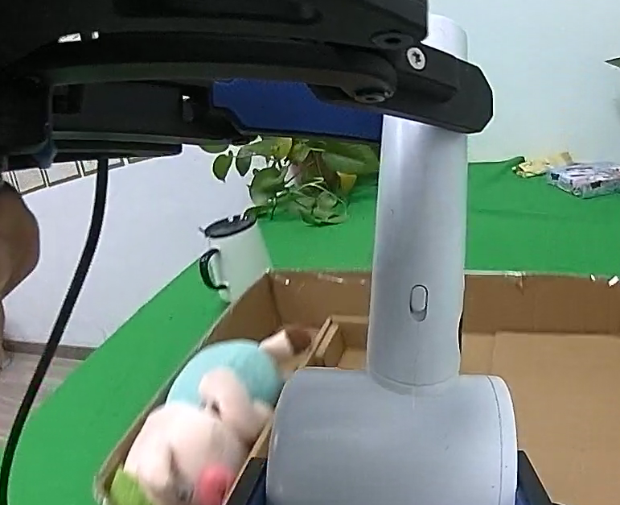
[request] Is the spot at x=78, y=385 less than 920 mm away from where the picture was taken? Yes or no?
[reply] Yes.
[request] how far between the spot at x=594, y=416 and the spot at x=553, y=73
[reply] About 1132 mm.
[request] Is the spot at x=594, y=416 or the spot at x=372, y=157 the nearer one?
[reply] The spot at x=594, y=416.
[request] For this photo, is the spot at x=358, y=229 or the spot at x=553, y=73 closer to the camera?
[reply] The spot at x=358, y=229.
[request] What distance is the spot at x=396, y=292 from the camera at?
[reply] About 120 mm.
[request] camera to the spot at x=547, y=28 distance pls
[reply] About 1187 mm.
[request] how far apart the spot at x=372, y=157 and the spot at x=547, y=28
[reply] About 635 mm.
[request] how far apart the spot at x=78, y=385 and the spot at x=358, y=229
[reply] About 616 mm.
